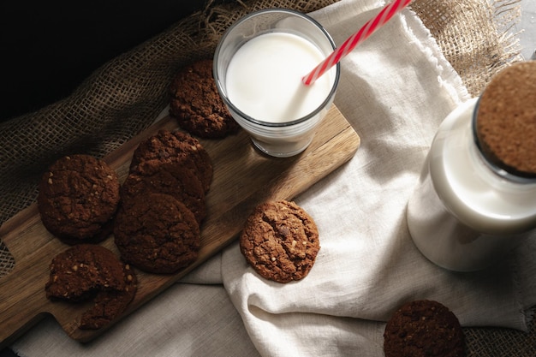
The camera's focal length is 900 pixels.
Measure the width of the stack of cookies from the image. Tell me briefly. Width-wise, the stack of cookies comes in at 6.2 centimetres.
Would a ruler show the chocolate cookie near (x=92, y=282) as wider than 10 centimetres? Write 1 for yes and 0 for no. 0
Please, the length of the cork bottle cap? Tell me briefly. From one end to the other, the cork bottle cap is roughly 6.3 centimetres.
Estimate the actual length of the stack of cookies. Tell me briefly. The true length of the stack of cookies, not its pixel size, is 10.1 centimetres.
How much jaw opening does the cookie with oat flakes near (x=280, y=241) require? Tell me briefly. Edge to edge, the cookie with oat flakes near (x=280, y=241) spans 6.0 centimetres.
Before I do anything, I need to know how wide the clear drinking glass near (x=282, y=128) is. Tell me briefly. Side to side, the width of the clear drinking glass near (x=282, y=128) is about 8.6 centimetres.
